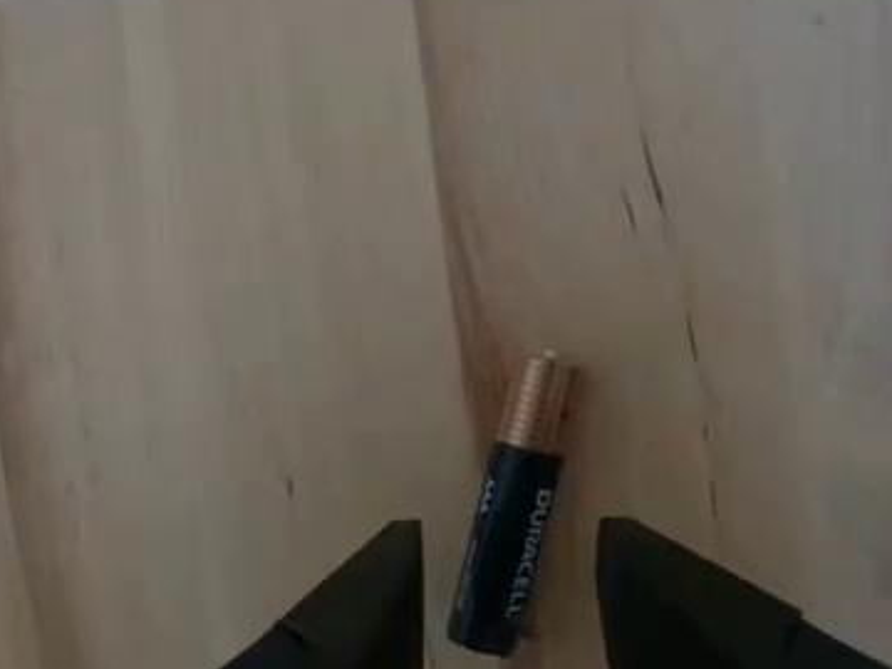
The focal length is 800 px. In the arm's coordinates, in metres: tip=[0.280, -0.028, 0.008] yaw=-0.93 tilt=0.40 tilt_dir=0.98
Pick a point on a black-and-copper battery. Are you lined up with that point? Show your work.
Black-and-copper battery: at (524, 464)
Going straight down, the gripper lands at: (503, 551)
Gap right in the image ~ 0.003 m
Gap up in the image ~ 0.013 m
Image right, in the arm's axes = (cos(yaw), sin(yaw)) = (cos(-0.93), sin(-0.93)) = (0.598, -0.802)
Image up, in the arm's axes = (-sin(yaw), cos(yaw)) = (0.802, 0.598)
Move = gap right * image right + gap up * image up = 0.003 * (0.598, -0.802) + 0.013 * (0.802, 0.598) = (0.012, 0.005) m
Target = tip + move = (0.280, -0.028) + (0.012, 0.005) = (0.292, -0.023) m
Length of the move = sqrt(0.012**2 + 0.005**2) = 0.013 m
Lined up (within 0.02 m)? 0.013 < 0.02, so yes
